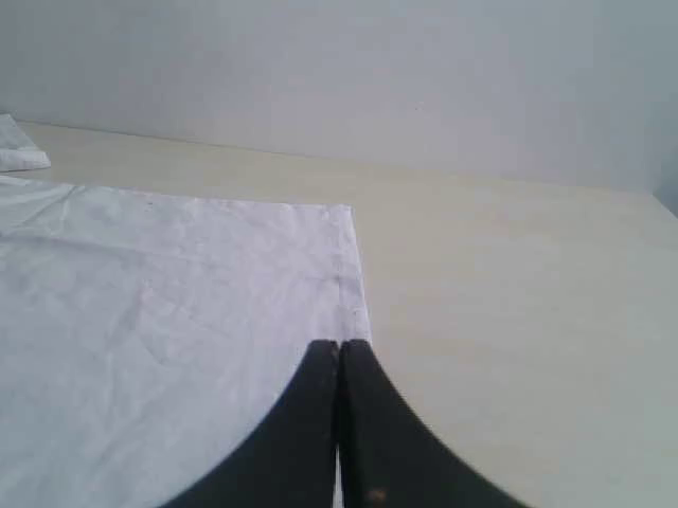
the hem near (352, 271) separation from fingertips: 13.4 in
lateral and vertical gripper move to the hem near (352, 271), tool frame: right by 0.7 in, down by 4.7 in
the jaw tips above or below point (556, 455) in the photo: above
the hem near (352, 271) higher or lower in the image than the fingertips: higher
